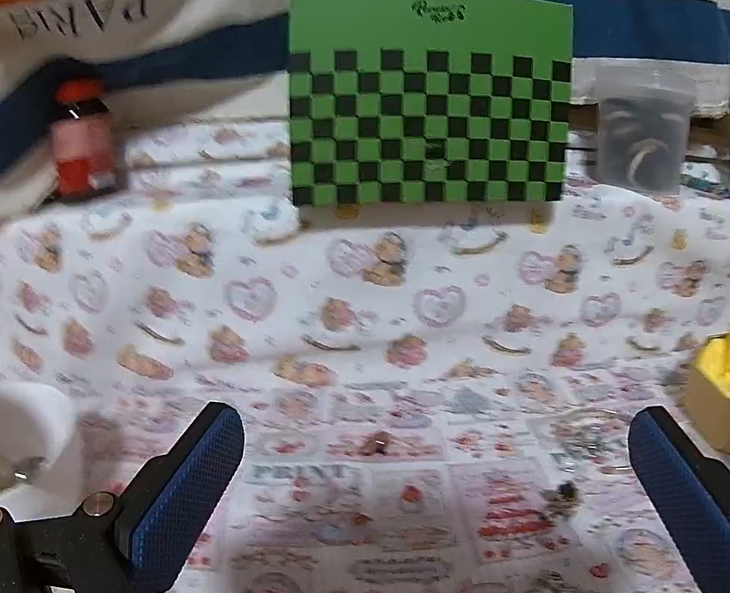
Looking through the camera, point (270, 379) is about 33.5 centimetres away.
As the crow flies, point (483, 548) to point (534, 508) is 3.9 centimetres.
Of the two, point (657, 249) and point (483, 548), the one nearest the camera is point (483, 548).
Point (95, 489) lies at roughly 22.5 centimetres from the camera.
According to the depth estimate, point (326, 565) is 18.4 centimetres from the camera.
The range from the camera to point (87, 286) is 29.9 centimetres.
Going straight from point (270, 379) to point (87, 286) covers 15.9 centimetres.
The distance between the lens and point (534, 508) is 21.0 centimetres.
